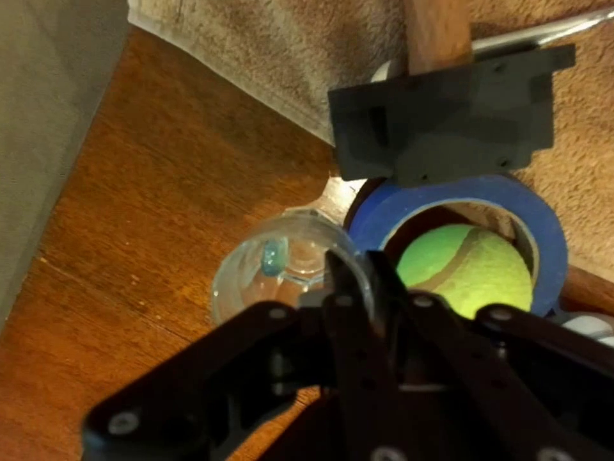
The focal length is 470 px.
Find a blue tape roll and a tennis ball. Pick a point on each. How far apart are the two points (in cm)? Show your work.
Blue tape roll: at (394, 203), depth: about 23.0 cm
Tennis ball: at (462, 264), depth: about 21.7 cm
Gap in the image plane: about 4.0 cm
Depth gap = 23.0 - 21.7 = 1.3 cm
Straight-line distance = sqrt(gap in the image plane^2 + depth gap^2) = sqrt(4.0^2 + 1.3^2) = 4.2 cm
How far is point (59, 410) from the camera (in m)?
0.335
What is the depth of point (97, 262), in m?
0.293
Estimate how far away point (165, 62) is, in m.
0.246
